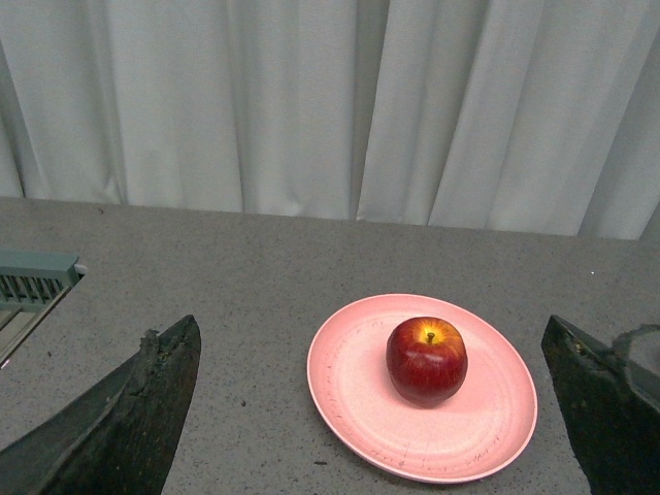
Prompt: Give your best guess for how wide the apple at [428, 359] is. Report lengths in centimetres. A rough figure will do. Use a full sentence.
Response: The physical width of the apple at [428, 359] comes out to 7 centimetres.

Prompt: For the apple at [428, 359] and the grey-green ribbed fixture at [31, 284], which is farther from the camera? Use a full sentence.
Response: Of the apple at [428, 359] and the grey-green ribbed fixture at [31, 284], the more distant from the viewpoint is the grey-green ribbed fixture.

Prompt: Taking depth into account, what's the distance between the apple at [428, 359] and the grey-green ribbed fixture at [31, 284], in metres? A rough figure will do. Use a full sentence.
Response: Between the apple at [428, 359] and the grey-green ribbed fixture at [31, 284], the distance is 0.56 metres.

